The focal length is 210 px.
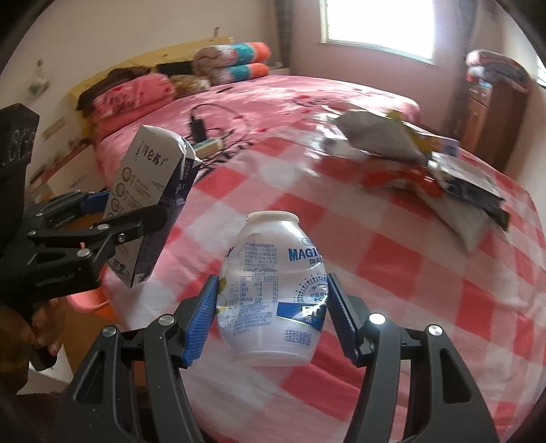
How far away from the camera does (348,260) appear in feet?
0.579

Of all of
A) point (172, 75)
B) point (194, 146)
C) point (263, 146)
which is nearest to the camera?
point (263, 146)

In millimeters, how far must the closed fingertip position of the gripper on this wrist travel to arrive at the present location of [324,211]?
115

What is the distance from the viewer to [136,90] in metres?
1.019

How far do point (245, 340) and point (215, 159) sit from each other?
518mm

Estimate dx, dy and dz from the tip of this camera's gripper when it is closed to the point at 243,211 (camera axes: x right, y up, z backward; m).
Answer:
(-0.036, 0.052, -0.098)

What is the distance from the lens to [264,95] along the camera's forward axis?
0.976m

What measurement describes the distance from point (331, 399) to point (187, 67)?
2.362m

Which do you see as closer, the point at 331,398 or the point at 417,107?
the point at 331,398

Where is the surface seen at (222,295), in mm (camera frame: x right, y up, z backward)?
(-27, -36, -102)

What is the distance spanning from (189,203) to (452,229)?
0.324 meters

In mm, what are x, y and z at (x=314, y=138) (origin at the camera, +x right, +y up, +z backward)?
(67, 148, -331)

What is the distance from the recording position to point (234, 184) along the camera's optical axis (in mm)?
261

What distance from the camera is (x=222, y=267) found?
11.4cm

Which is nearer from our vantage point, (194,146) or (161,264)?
(161,264)

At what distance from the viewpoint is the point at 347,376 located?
0.370ft

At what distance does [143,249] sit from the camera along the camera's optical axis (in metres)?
0.136

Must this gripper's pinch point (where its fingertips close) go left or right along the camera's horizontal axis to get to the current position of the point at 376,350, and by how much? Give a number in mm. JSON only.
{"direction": "right", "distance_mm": 34}

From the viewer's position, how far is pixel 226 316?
0.092 m

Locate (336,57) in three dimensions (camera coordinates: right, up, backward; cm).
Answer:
(77.8, 212.1, -193.6)

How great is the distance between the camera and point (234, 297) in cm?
10.1

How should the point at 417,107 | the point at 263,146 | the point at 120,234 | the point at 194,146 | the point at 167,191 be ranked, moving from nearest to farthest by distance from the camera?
the point at 120,234, the point at 167,191, the point at 263,146, the point at 194,146, the point at 417,107

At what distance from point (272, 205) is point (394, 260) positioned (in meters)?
0.139

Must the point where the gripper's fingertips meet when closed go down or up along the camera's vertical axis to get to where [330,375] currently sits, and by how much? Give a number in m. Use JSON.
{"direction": "down", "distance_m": 0.067}

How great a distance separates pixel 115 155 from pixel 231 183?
2.846 feet

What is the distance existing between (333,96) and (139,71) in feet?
4.843

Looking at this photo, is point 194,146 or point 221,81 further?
point 221,81
